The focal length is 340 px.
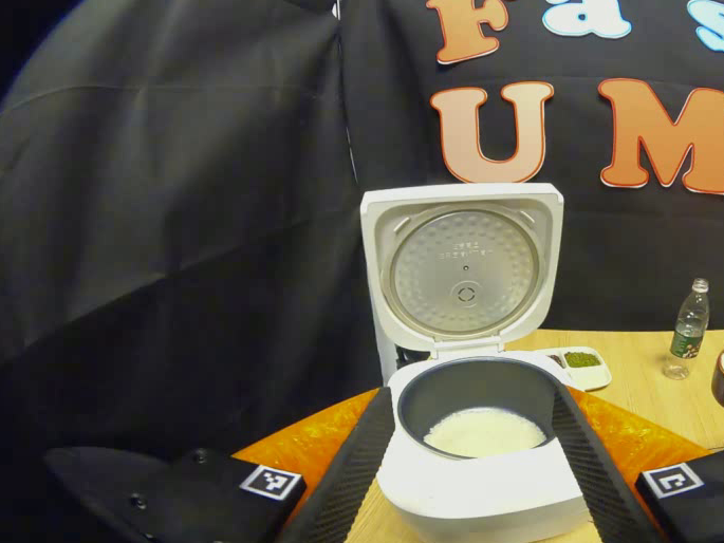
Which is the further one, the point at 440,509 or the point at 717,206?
the point at 717,206

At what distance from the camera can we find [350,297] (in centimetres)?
104.0

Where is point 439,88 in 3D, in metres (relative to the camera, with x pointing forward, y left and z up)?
(0.779, -0.172, 0.566)

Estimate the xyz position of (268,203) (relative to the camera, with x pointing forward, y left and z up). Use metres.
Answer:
(0.760, 0.225, 0.172)

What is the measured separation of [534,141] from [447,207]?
0.514 meters

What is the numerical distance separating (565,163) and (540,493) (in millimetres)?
755

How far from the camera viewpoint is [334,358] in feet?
3.228

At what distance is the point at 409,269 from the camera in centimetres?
40.6

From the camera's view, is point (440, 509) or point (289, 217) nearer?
point (440, 509)

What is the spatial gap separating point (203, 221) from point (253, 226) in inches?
5.24

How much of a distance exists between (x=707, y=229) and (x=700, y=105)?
13.71 inches

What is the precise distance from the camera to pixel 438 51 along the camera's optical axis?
74.1 centimetres

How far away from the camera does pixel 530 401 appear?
1.286 ft

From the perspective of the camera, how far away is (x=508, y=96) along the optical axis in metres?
0.666

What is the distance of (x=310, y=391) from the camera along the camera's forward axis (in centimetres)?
89.4

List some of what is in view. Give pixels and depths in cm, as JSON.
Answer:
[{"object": "rice cooker", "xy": [478, 444], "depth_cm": 38.3}]

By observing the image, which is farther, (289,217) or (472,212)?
(289,217)

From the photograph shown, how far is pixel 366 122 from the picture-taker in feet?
3.118
